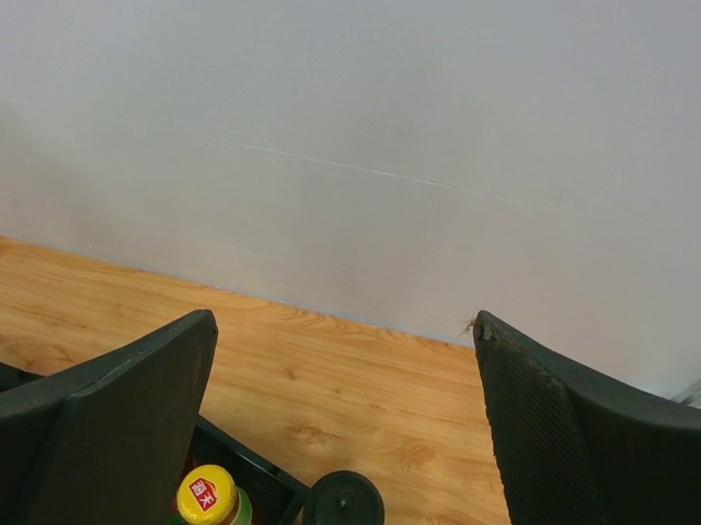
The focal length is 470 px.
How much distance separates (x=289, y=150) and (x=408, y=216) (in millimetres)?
123

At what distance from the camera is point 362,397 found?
52.6 cm

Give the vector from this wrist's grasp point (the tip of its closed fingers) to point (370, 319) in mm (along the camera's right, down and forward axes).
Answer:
(29, 52, 431)

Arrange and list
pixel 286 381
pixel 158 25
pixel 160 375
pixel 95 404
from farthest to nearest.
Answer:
pixel 286 381, pixel 158 25, pixel 160 375, pixel 95 404

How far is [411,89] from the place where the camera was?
0.344 meters

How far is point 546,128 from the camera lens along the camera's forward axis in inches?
13.46

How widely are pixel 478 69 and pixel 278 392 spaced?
1.252 feet

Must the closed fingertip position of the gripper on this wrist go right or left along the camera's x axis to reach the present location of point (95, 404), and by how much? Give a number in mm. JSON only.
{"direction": "left", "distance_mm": 43}

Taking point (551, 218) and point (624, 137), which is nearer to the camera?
point (624, 137)

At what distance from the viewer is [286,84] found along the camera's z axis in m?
0.366

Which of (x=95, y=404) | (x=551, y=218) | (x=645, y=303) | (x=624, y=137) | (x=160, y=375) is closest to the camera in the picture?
(x=95, y=404)

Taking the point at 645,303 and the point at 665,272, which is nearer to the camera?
the point at 665,272

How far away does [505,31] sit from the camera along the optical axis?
300 mm

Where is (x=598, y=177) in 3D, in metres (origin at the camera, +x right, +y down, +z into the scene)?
(0.194, -0.066, 0.362)

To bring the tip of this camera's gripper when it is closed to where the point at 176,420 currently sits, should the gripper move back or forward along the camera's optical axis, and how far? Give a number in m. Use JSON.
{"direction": "back", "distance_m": 0.028}

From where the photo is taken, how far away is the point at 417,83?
340mm

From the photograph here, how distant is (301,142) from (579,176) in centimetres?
22.8

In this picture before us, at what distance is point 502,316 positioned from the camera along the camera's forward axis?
0.515 metres

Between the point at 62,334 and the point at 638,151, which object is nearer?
the point at 638,151

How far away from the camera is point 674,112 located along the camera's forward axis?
0.311 m

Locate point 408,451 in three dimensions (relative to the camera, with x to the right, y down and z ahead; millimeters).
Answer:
(60, 197, 491)

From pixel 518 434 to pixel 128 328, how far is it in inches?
21.60

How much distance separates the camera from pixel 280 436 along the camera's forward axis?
0.493 m

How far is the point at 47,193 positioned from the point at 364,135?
0.393 m

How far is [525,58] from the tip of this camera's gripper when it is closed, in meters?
0.252

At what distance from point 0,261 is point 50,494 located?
0.673 meters

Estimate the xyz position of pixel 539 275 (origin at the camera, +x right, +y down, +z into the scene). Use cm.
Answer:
(18.5, 1.2, 45.6)
